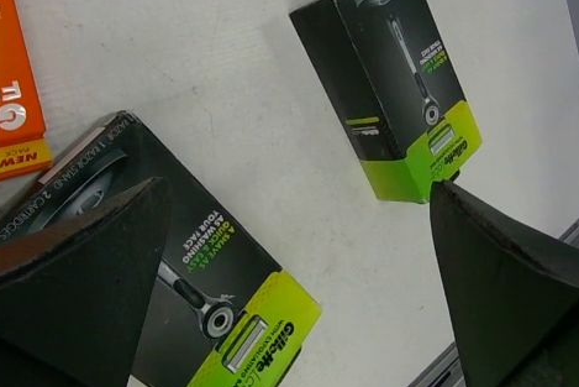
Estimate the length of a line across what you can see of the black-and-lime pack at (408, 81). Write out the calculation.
True size: about 10.7 cm
Edges: (339, 115), (450, 61)
Apparent size = sqrt((450 - 339)^2 + (115 - 61)^2) = 123 px
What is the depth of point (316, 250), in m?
0.39
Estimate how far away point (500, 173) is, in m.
0.55
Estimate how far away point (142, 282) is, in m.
0.13
